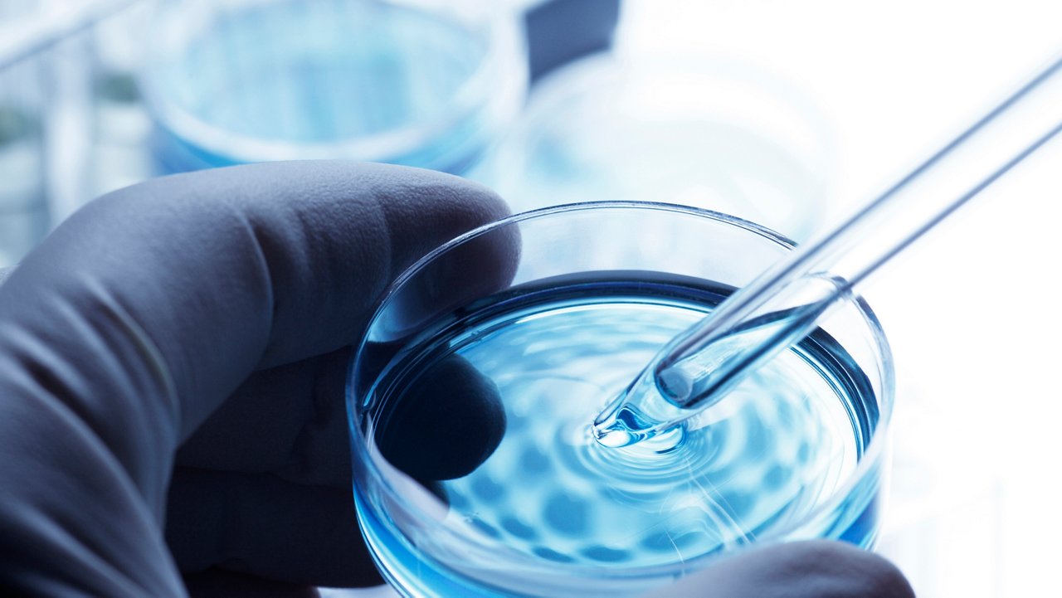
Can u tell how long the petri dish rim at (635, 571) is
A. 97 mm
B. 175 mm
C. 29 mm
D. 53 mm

D

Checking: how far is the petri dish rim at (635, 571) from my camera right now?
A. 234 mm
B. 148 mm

B

